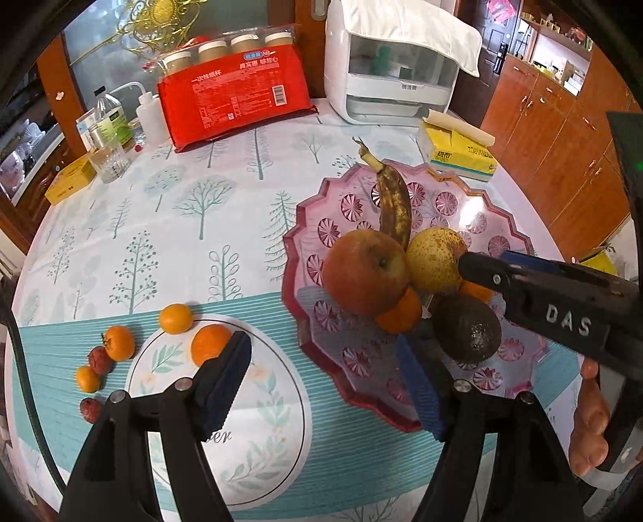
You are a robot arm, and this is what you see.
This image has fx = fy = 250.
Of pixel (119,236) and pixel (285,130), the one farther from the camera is pixel (285,130).
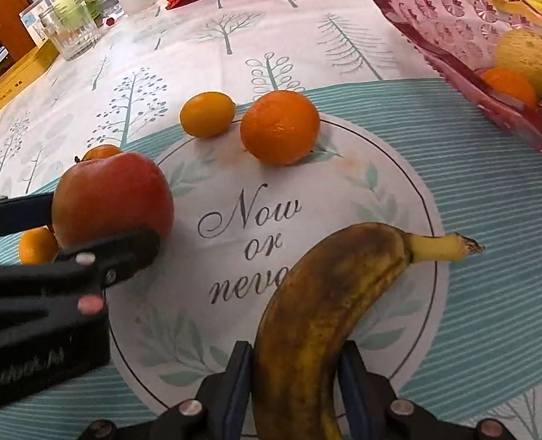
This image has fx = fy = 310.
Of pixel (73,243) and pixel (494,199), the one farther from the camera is pixel (494,199).
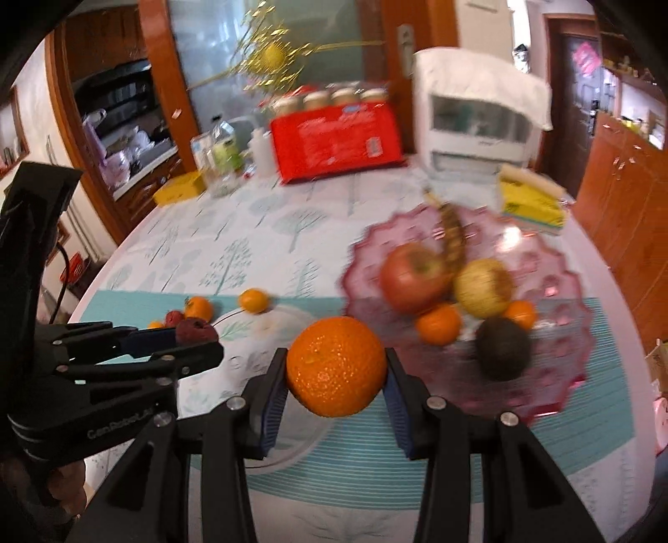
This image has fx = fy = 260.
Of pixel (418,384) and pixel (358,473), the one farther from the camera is pixel (358,473).
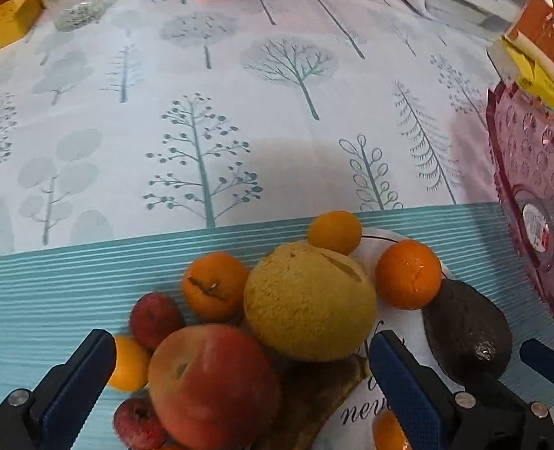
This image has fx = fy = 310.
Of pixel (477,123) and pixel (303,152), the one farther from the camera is pixel (477,123).
